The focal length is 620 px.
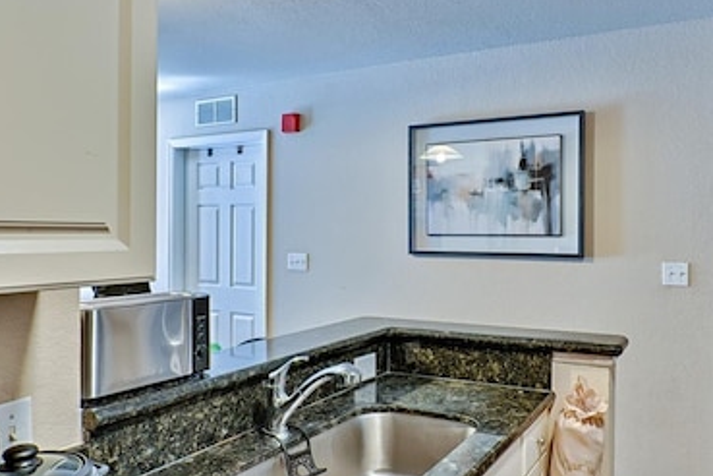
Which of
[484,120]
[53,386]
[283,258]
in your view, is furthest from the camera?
[283,258]

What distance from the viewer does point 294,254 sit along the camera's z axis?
406cm

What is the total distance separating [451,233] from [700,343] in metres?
1.37

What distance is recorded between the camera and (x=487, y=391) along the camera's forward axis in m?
1.87

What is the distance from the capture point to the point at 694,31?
276 centimetres

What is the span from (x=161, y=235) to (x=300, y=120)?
148 centimetres

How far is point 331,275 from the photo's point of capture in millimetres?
3907

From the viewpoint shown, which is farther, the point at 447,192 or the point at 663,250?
the point at 447,192

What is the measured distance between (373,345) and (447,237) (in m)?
1.46

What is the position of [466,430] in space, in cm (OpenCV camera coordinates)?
(29, 51, 160)

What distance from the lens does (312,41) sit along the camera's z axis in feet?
10.7

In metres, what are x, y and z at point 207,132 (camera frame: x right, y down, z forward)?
(-1.02, -0.73, 4.47)

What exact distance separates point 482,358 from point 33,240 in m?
1.48

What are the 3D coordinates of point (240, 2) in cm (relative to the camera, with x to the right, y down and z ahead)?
(-49, -101, 278)

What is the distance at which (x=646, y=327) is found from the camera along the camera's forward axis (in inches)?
113

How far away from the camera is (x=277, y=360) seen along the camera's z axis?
5.35 ft

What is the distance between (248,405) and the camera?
5.12 ft

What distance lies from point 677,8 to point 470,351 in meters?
1.82

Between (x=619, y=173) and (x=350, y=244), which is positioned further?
(x=350, y=244)

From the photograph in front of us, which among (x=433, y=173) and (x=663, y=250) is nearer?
(x=663, y=250)

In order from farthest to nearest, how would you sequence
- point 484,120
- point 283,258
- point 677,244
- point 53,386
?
point 283,258 → point 484,120 → point 677,244 → point 53,386

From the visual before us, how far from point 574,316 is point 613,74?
1208mm

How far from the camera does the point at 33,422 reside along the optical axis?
110 cm
